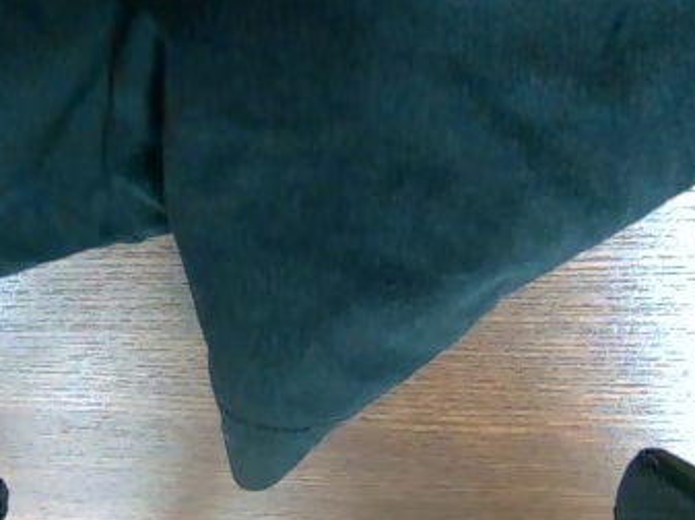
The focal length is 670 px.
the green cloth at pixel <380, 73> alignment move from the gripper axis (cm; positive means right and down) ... 2, -4
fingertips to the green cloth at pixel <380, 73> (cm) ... 9
